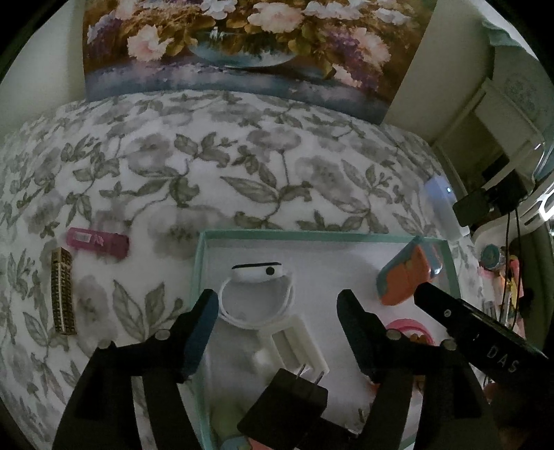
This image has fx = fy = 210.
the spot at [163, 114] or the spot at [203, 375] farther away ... The spot at [163, 114].
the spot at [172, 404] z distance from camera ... 4 cm.
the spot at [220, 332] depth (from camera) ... 15 cm.
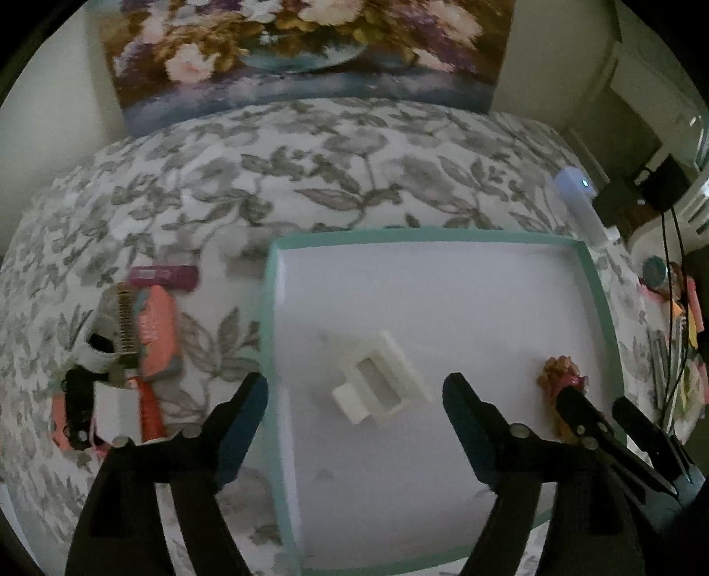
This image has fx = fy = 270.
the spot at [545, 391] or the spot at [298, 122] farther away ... The spot at [298, 122].
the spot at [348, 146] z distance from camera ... 26 cm.
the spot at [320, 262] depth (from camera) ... 20 cm.
